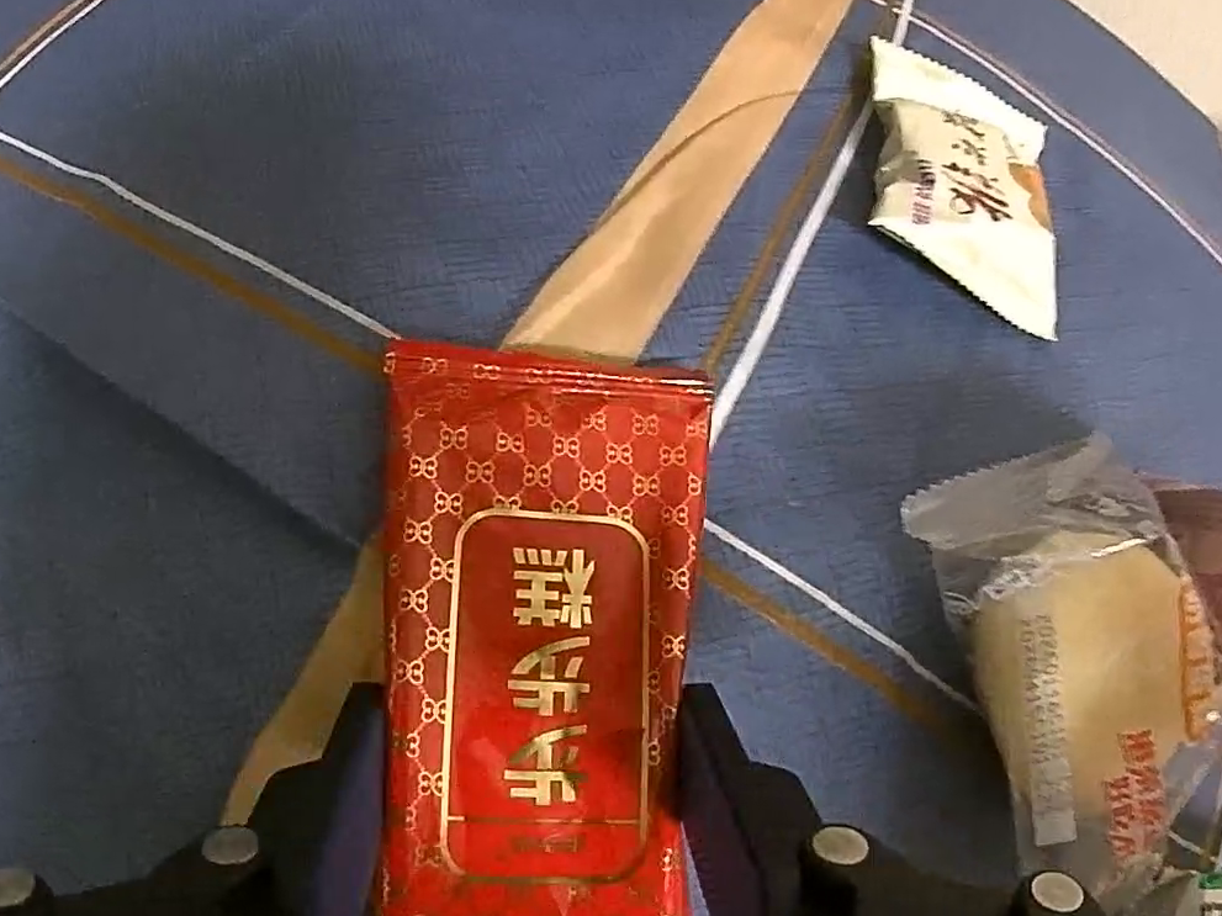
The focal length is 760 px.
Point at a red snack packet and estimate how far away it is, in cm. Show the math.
Pixel: (545, 483)
Endpoints: (387, 666), (680, 682)
Span in pixels = sqrt((680 - 387)^2 + (682 - 666)^2) = 293 px
Physical span: about 4.5 cm
Distance = focal length * physical span / span in pixels = 760 * 4.5 / 293 = 11.7 cm
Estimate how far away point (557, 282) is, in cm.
15.3
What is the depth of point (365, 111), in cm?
16.5
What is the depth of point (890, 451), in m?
0.15
